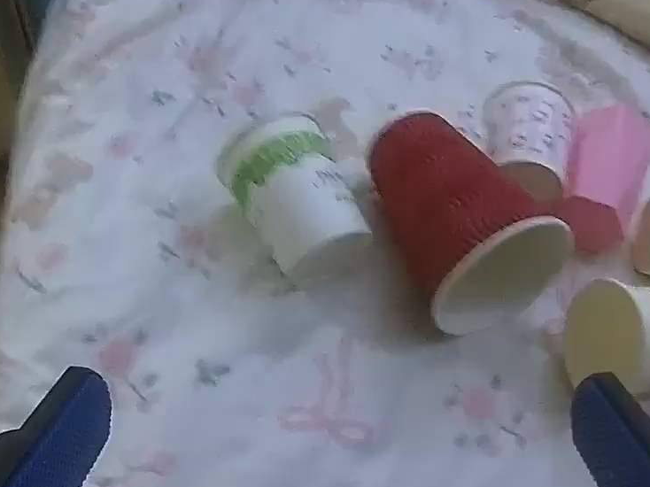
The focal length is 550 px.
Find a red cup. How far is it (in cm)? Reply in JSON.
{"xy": [480, 247], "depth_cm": 25.1}
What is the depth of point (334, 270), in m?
0.310
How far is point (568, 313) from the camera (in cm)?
29.7
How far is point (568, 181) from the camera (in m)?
0.333
